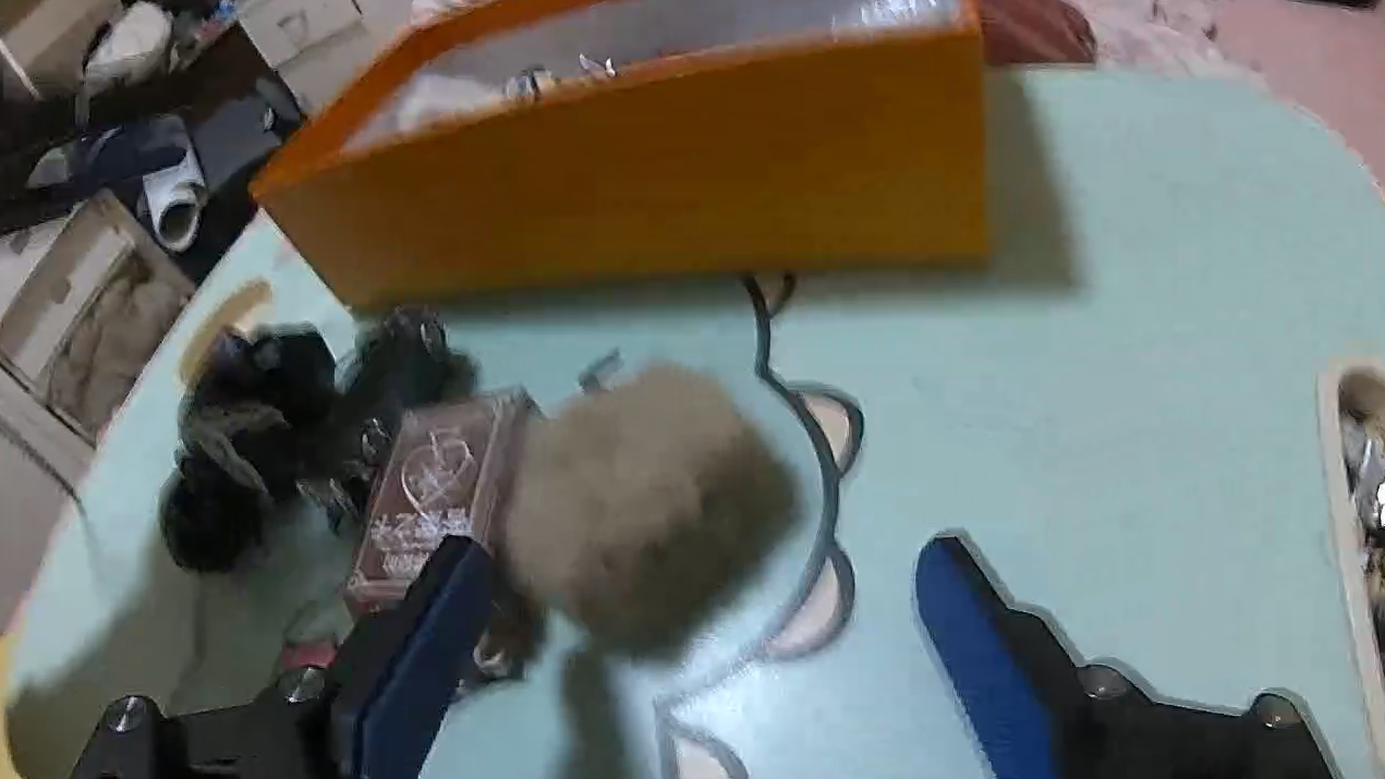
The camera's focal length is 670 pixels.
Query: Compare the true physical dimensions of the orange rectangular cardboard box at <788, 145> and the tan fluffy puff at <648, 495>. Which is smaller?
[A] the orange rectangular cardboard box [B] the tan fluffy puff
Result: B
Query: To be placed on the tan fluffy puff, does the orange rectangular cardboard box at <788, 145> have to go down or up in the frame?
[A] down [B] up
Result: A
